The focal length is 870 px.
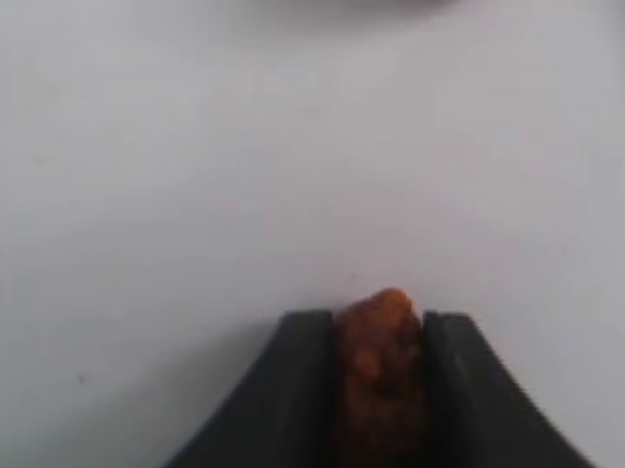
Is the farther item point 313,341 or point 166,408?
point 166,408

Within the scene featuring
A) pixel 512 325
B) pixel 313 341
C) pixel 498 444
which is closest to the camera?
pixel 498 444

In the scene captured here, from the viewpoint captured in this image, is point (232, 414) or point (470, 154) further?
point (470, 154)

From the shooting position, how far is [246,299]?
0.411 ft

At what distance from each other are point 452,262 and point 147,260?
43 millimetres

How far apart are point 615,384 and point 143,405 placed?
6.9cm

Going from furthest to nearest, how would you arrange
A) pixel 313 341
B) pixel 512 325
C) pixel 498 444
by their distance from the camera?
pixel 512 325 → pixel 313 341 → pixel 498 444

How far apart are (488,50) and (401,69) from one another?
12 mm

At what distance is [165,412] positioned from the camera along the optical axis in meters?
0.13

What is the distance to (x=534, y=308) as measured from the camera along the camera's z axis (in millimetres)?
126

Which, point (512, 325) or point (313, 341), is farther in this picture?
point (512, 325)

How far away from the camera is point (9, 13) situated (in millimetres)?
114

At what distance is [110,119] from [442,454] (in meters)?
0.06

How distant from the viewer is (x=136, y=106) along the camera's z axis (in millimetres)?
118

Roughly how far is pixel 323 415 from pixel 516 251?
3.9 cm

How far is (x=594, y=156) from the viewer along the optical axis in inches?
4.74

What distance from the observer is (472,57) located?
116 millimetres

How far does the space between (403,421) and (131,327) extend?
0.136 ft

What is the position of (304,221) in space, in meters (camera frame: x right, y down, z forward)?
(-0.001, -0.002, 0.122)

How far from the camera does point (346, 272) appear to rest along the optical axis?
0.12 m

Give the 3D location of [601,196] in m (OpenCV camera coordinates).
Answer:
(0.041, -0.005, 0.122)

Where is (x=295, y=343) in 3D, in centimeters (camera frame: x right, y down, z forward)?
(-0.2, 1.3, 10.6)

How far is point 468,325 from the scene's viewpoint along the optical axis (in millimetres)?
113
